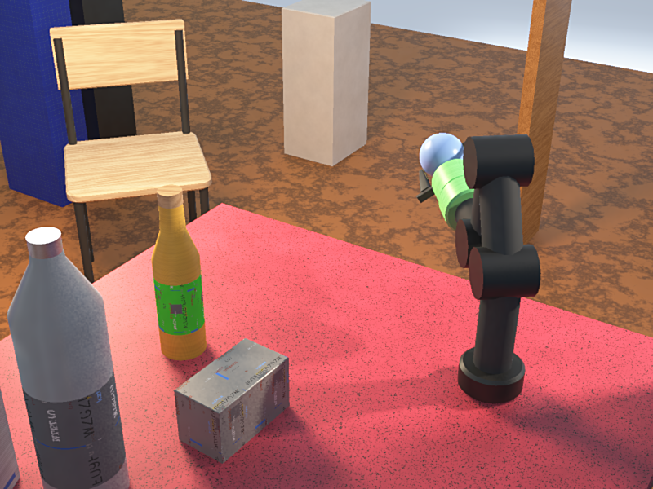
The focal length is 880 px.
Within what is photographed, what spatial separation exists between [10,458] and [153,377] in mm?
220

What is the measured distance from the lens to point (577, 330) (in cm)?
120.3

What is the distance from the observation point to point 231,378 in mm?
991

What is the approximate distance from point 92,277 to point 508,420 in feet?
6.511

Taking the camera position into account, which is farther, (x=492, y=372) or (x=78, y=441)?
(x=492, y=372)

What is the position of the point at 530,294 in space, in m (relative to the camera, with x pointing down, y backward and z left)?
(0.057, -1.007, -0.234)

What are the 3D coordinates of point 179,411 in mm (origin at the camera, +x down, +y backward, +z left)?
(187, -984, 165)

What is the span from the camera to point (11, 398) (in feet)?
3.513

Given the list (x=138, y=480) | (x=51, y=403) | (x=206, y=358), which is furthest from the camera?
(x=206, y=358)

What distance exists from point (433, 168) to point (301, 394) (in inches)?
15.47

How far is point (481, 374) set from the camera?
1.062 meters

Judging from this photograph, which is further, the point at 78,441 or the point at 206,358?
the point at 206,358

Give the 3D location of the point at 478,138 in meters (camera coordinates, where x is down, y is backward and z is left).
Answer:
(-0.121, -1.003, -0.173)

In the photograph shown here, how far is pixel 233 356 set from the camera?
1026mm

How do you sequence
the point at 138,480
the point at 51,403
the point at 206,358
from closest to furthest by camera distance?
the point at 51,403, the point at 138,480, the point at 206,358

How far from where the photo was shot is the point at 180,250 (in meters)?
1.069

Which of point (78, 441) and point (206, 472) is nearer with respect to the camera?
point (78, 441)

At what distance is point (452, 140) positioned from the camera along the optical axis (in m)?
1.262

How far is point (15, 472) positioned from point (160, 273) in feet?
0.921

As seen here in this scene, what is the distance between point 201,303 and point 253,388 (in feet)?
0.592

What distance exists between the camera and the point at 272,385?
1.015 meters

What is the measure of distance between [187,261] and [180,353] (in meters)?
0.135

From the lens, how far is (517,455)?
99.2 centimetres
